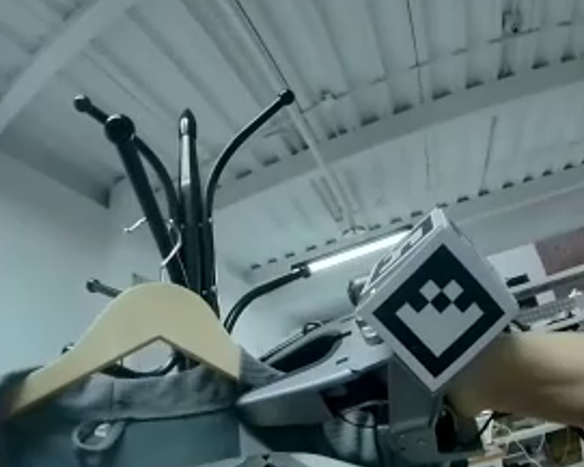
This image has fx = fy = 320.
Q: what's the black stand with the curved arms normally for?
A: it's normally used for hanging up coats, hats and other clothes.
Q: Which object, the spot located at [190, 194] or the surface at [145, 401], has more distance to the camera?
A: The spot located at [190, 194] is the farther one.
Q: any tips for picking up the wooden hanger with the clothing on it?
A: keep it level so the clothing doesn't slip off
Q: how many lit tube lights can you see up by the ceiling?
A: there's one lit tube light.
